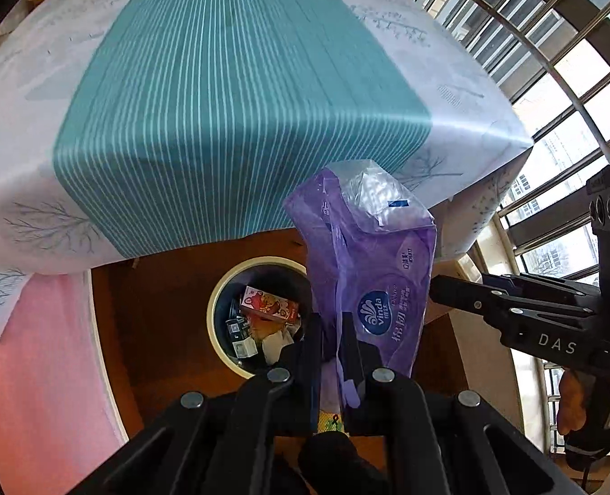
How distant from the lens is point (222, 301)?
20.71 inches

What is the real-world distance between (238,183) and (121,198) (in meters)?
0.07

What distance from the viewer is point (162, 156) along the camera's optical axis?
11.9 centimetres

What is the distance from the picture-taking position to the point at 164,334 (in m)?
0.63

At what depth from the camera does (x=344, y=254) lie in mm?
120

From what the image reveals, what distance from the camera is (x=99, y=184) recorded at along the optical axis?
115 millimetres

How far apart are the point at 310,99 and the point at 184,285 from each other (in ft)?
2.18

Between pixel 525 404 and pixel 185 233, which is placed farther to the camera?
pixel 525 404

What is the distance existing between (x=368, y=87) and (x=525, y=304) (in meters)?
0.15

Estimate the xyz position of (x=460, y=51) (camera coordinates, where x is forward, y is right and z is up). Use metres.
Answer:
(0.243, 0.191, 0.252)

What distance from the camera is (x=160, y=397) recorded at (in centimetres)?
56.7

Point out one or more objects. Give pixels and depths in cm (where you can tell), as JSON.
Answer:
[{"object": "barred window", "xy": [595, 60]}, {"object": "bin", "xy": [217, 302], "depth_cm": 48.9}, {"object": "crumpled purple tissue wrapper", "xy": [365, 272], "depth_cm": 12.8}]

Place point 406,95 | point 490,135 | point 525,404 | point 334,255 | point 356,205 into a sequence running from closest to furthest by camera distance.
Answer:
point 334,255 → point 356,205 → point 406,95 → point 490,135 → point 525,404

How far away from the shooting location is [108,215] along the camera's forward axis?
0.14 meters

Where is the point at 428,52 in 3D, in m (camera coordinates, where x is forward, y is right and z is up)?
(0.204, 0.117, 0.193)

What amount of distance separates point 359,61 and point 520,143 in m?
0.19

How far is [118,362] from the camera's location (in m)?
0.46

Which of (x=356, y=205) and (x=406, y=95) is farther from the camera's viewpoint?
(x=406, y=95)
